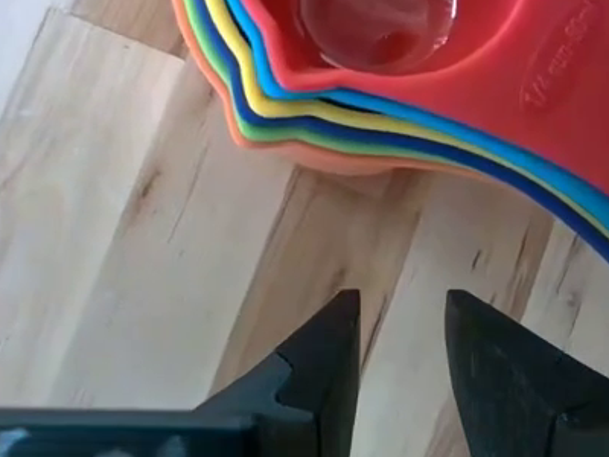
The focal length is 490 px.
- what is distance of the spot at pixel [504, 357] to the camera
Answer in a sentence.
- In this image, the depth of the spot at pixel [504, 357] is roughly 7.1 centimeters.
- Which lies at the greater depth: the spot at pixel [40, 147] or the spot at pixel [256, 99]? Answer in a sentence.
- Comparing how far the spot at pixel [40, 147] and the spot at pixel [256, 99] are from the camera, the farther is the spot at pixel [40, 147].
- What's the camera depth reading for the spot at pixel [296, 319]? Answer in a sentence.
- The estimated depth of the spot at pixel [296, 319] from the camera is 15.9 centimeters.
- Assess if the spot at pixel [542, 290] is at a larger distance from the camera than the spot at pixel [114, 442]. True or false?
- True.
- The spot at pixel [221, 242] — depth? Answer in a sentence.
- In camera coordinates, the spot at pixel [221, 242] has a depth of 16.0 centimeters.
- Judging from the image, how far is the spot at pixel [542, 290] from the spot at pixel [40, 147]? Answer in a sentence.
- The real-world distance between the spot at pixel [542, 290] and the spot at pixel [40, 147] is approximately 16.8 centimeters.
